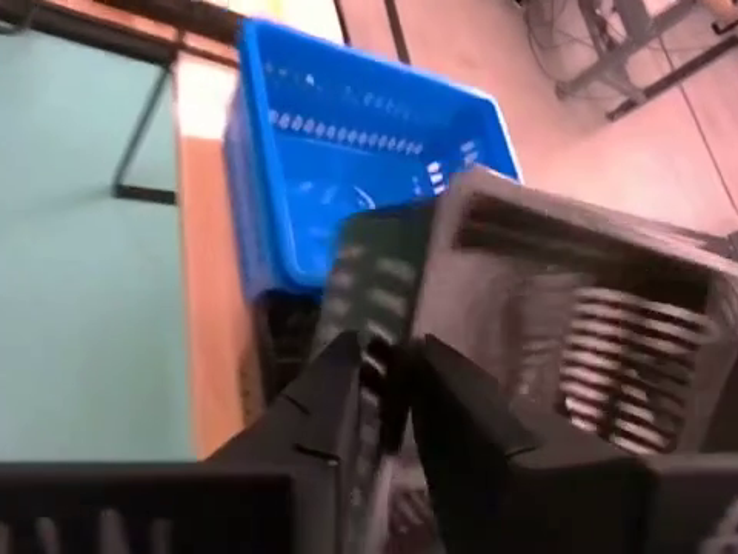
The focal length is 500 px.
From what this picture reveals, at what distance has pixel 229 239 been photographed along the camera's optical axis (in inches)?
9.04

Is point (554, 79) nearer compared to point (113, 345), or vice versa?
point (113, 345)

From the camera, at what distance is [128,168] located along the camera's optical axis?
1.207ft

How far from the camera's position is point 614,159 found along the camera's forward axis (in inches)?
126.24

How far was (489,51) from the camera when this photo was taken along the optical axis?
274.6 centimetres

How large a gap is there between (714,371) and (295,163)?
19.6 centimetres

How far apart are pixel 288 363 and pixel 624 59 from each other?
3342 mm

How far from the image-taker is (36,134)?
335 millimetres

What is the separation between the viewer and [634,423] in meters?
0.169

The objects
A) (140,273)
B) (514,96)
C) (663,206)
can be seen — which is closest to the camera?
(140,273)

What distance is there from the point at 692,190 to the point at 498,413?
178.39 inches

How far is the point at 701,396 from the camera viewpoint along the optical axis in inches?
6.40

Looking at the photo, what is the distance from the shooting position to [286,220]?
0.572ft

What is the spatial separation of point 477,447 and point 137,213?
354 mm

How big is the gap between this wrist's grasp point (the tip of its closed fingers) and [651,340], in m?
0.101

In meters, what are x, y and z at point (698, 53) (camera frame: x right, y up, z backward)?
(2.193, 1.489, -3.392)

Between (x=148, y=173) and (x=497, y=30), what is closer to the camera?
(x=148, y=173)

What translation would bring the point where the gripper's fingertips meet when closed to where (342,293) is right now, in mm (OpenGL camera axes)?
(-13, 15, -15)

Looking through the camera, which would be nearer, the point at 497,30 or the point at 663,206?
the point at 497,30

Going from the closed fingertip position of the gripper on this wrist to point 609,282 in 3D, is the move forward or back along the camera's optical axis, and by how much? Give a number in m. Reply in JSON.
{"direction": "forward", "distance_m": 0.053}

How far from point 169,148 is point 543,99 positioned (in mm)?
2942

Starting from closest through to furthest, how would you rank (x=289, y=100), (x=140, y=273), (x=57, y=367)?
(x=289, y=100) < (x=57, y=367) < (x=140, y=273)

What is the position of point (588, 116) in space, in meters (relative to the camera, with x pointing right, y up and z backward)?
(1.382, 1.016, -3.206)

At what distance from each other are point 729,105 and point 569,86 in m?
2.965

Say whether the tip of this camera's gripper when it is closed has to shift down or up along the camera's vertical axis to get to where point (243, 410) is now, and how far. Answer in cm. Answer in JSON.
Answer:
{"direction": "down", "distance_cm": 3.6}

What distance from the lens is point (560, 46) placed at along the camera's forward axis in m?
3.247

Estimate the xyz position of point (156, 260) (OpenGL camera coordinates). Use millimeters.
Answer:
(-155, 12, -356)
